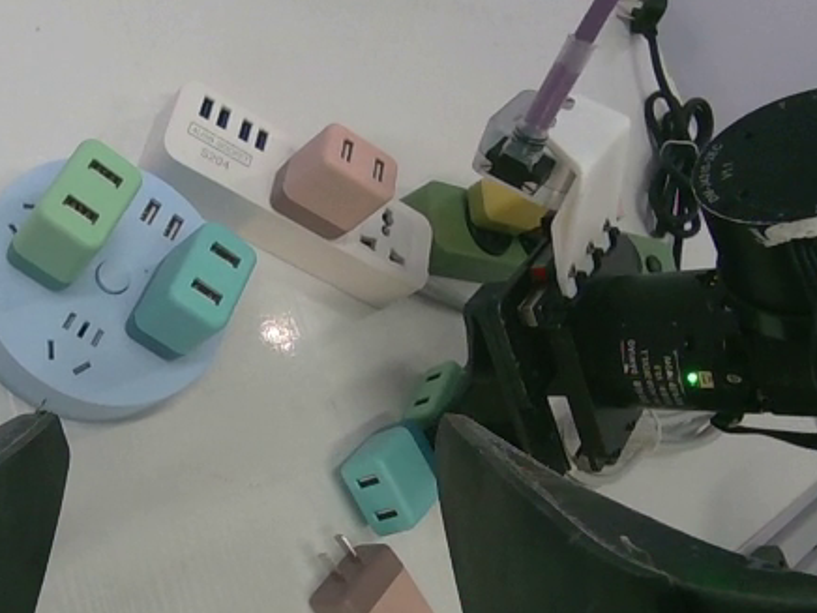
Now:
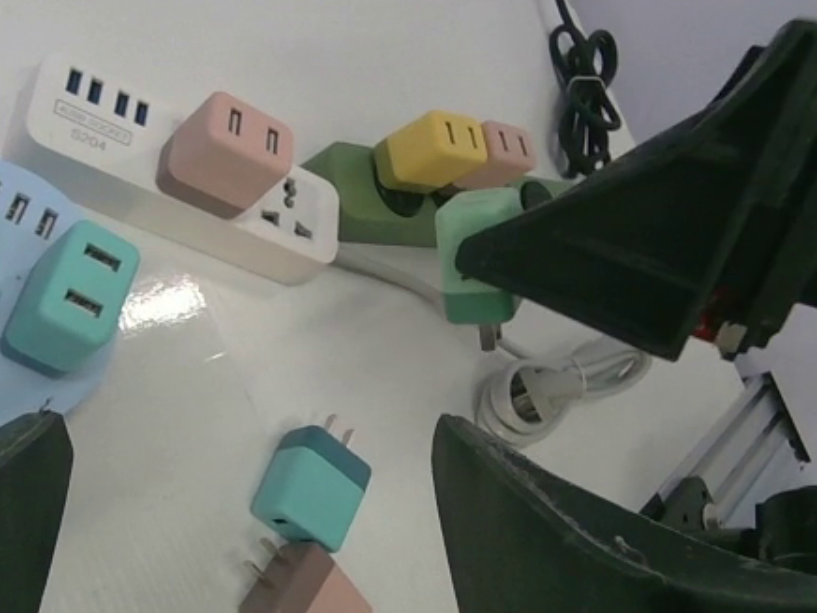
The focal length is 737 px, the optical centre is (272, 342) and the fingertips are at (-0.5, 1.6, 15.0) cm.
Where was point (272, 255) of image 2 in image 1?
[367, 277]
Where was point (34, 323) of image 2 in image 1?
[162, 306]
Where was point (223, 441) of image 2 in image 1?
[309, 439]
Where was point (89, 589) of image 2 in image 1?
[178, 561]
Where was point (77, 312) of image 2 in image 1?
[201, 299]
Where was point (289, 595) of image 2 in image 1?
[358, 589]
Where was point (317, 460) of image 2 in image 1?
[394, 465]
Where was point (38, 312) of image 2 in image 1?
[168, 296]
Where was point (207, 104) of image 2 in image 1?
[322, 134]
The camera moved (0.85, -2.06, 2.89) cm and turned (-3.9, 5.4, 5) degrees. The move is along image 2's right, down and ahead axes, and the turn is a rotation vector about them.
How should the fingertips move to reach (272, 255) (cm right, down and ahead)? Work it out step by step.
Same point in image 1: (367, 277)
Lens distortion: small
Corrected for the turn = (367, 277) rotated by (3.9, -5.4, -5) degrees = (289, 222)
Shift in y = 222 − 255 = -33 px
Pixels from centre = 222 − 342 = -120 px
Depth = (focal length × move down − pixels from centre × move ahead) ÷ shift = (737 × (-2.06) − (-120) × 2.89) ÷ (-33) = (-1518.22 − (-346.8)) ÷ (-33) = -1171.42 ÷ (-33) = 35.5 cm
Right of the camera = (x − centre x) × depth ÷ focal length = (272 − 272) × 35.5 ÷ 737 = 0.0 cm
Down from the camera = (y − centre y) × depth ÷ focal length = (255 − 342) × 35.5 ÷ 737 = -4.2 cm
Offset = (right, down, depth) − fingertips = (0.0, -4.2, 35.5) − (-0.5, 1.6, 15.0) = (0.5, -5.8, 20.5) cm
Between the fingers? no
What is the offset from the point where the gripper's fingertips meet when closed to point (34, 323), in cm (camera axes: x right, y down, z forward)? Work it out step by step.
Same point in image 1: (162, 306)
Lens distortion: small
Corrected for the turn = (162, 306) rotated by (3.9, -5.4, -5) degrees = (84, 267)
Shift in y = 267 − 323 = -56 px
Pixels from centre = 267 − 342 = -75 px
Depth = (focal length × move down − pixels from centre × move ahead) ÷ shift = (737 × (-2.06) − (-75) × 2.89) ÷ (-56) = (-1518.22 − (-216.75)) ÷ (-56) = -1301.47 ÷ (-56) = 23.2 cm
Right of the camera = (x − centre x) × depth ÷ focal length = (34 − 272) × 23.2 ÷ 737 = -7.5 cm
Down from the camera = (y − centre y) × depth ÷ focal length = (323 − 342) × 23.2 ÷ 737 = -0.6 cm
Offset = (right, down, depth) − fingertips = (-7.5, -0.6, 23.2) − (-0.5, 1.6, 15.0) = (-7.0, -2.2, 8.2) cm
Between the fingers? no
